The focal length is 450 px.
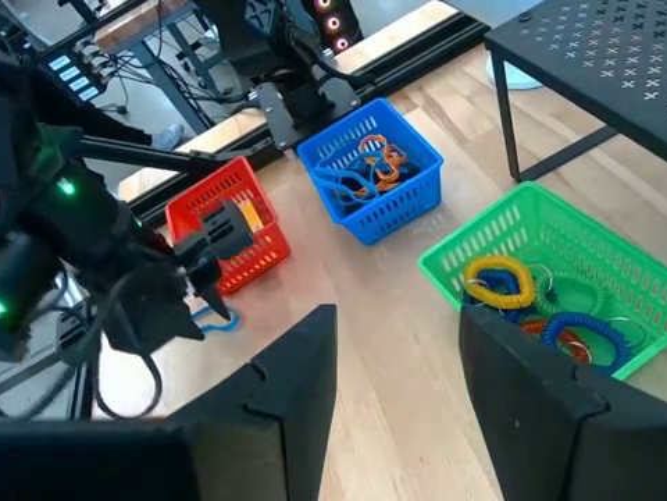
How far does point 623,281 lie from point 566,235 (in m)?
0.053

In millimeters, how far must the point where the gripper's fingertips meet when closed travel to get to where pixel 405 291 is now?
297

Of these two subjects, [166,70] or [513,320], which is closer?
[513,320]

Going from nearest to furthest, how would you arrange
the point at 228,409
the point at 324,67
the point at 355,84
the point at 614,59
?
the point at 228,409 → the point at 614,59 → the point at 324,67 → the point at 355,84

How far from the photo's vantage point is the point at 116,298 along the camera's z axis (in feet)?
1.031

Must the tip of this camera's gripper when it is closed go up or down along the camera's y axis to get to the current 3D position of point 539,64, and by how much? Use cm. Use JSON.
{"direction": "up", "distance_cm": 13.4}

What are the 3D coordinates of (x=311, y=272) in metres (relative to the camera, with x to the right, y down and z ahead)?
(-0.021, 0.022, 0.465)

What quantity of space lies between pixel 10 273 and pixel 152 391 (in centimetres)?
22.7

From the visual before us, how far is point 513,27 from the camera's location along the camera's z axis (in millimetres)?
308

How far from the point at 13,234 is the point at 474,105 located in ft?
1.507

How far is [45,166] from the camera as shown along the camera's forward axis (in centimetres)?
29.0

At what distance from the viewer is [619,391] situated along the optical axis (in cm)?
6.4

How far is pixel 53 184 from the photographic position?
0.960 feet

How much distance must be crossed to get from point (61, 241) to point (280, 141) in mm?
344

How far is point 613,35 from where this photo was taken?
0.259 metres

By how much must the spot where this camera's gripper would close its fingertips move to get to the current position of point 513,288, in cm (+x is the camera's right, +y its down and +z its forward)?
(11.8, 1.1, 22.3)

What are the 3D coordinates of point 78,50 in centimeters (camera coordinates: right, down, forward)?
(-92.2, -72.5, 168.6)

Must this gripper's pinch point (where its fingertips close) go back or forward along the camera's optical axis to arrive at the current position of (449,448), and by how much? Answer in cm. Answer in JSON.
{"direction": "forward", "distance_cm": 19.6}

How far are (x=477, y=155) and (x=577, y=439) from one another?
0.444 m

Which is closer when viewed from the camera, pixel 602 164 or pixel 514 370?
pixel 514 370

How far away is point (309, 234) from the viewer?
504mm

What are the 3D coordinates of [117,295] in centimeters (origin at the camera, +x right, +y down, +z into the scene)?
(-14.5, 3.0, 31.4)

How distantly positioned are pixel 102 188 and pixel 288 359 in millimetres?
302

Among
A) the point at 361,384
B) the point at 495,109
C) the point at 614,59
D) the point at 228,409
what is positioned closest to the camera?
the point at 228,409

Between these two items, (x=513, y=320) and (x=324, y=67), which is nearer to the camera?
(x=513, y=320)

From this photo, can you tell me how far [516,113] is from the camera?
0.481 metres

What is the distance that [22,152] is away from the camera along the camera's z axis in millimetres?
274
